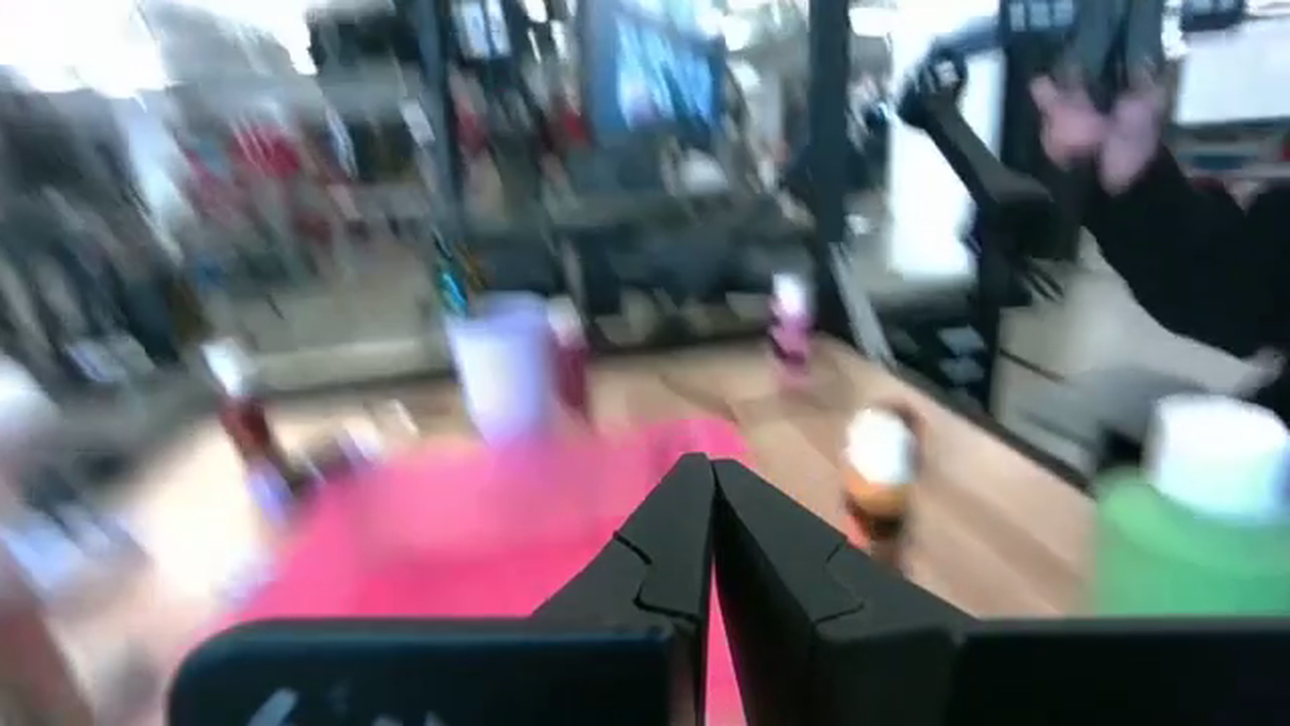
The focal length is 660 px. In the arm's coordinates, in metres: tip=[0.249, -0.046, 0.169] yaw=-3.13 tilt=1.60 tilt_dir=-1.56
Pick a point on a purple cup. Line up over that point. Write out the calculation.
Purple cup: pixel (504, 325)
Spot straight below the gripper: below the picture
Error right in the picture ≈ -0.124 m
Error up in the picture ≈ 0.367 m
Picture right, in the arm's axes = (cos(yaw), sin(yaw)) = (cos(-3.13), sin(-3.13)) = (-1.000, -0.012)
Picture up, in the arm's axes = (-sin(yaw), cos(yaw)) = (0.012, -1.000)
Move = error right × picture right + error up × picture up = -0.124 × (-1.000, -0.012) + 0.367 × (0.012, -1.000) = (0.128, -0.366) m
Target = tip + move = (0.249, -0.046) + (0.128, -0.366) = (0.377, -0.412) m
Length of the move = √(0.128² + (-0.366)²) = 0.388 m
Already lined up (within 0.02 m)? 0.388 ≥ 0.02, so no
